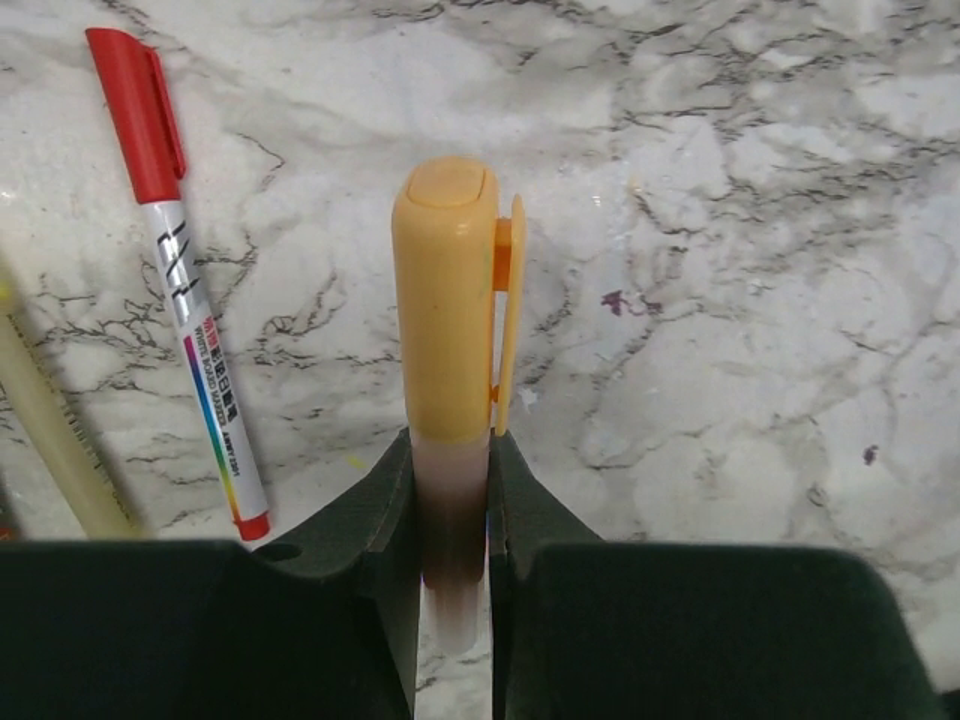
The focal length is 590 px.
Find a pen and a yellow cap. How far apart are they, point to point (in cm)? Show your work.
Pen: pixel (128, 66), depth ≈ 14.5 cm
Yellow cap: pixel (458, 254), depth ≈ 7.8 cm
Difference across the image ≈ 10.5 cm
Depth difference = 14.5 − 7.8 = 6.7 cm
Distance = √(difference across the image² + depth difference²) = √(10.5² + 6.7²) = 12.5 cm
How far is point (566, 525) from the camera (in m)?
0.085
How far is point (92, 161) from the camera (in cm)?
15.5
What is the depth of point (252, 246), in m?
0.171
